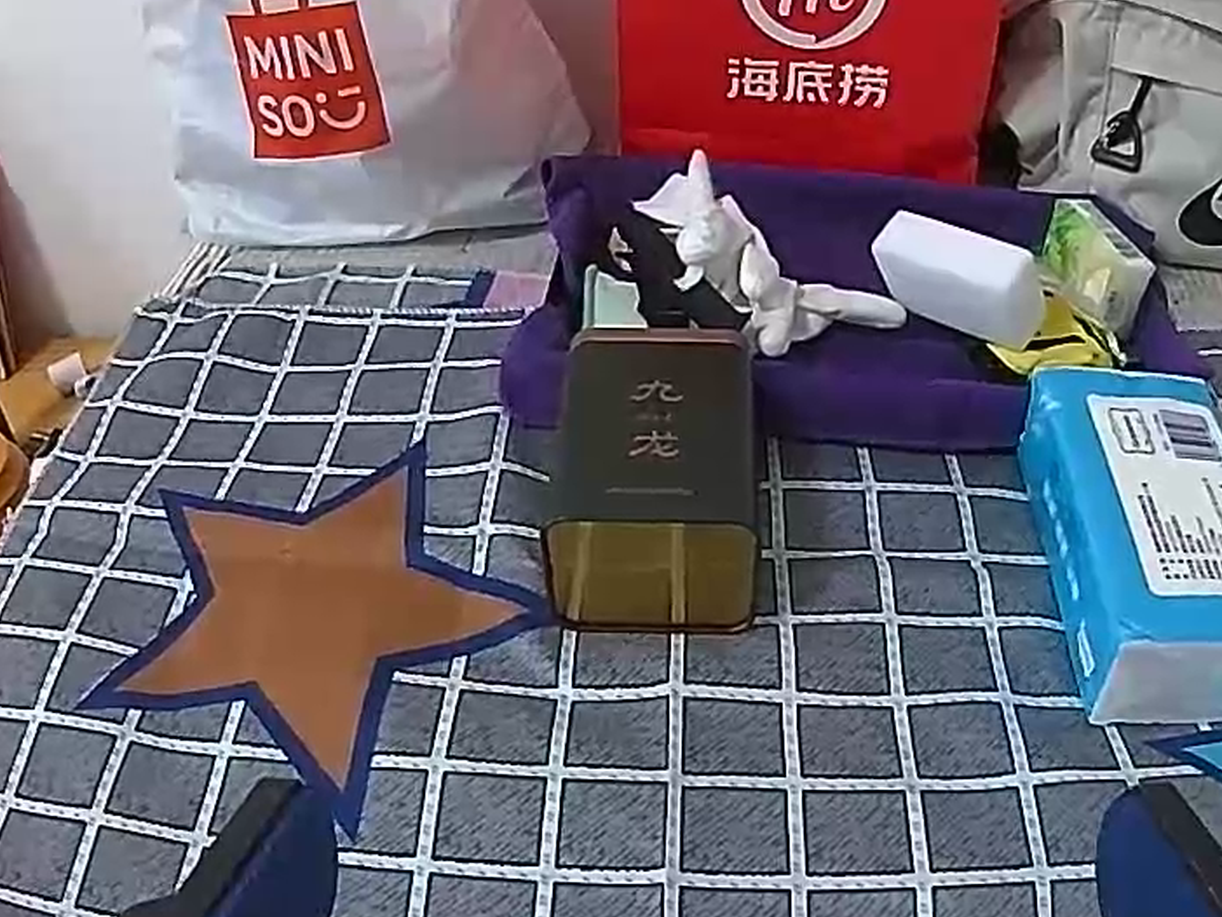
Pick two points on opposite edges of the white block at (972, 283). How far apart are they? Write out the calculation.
Physical span ≈ 8.9 cm
Opposite edges: (874, 251), (1043, 307)
Span in the image = √((1043 − 874)² + (307 − 251)²) = 178 px
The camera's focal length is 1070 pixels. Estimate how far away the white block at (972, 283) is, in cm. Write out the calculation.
Depth = focal length × physical span / span in the image = 1070 × 8.9 / 178 = 53.5 cm
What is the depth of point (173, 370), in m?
0.517
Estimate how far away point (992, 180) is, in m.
0.696
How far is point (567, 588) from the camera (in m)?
0.409
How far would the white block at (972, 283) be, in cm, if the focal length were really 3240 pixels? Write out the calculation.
Depth = focal length × physical span / span in the image = 3240 × 8.9 / 178 = 162.0 cm
